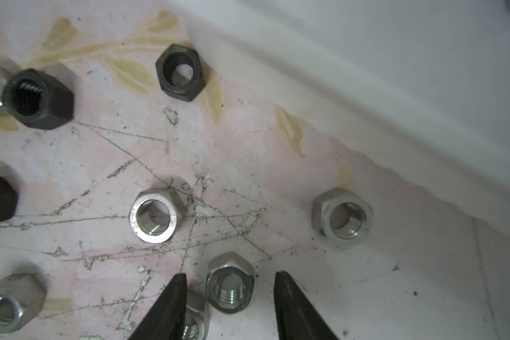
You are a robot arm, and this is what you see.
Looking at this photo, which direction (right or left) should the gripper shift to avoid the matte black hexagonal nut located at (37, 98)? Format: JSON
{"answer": "right"}

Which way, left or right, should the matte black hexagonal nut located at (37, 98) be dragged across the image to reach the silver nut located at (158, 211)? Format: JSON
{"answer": "right"}

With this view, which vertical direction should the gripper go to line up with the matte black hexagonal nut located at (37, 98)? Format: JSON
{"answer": "up"}

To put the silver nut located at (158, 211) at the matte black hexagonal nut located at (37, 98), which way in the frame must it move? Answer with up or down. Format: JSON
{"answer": "up"}

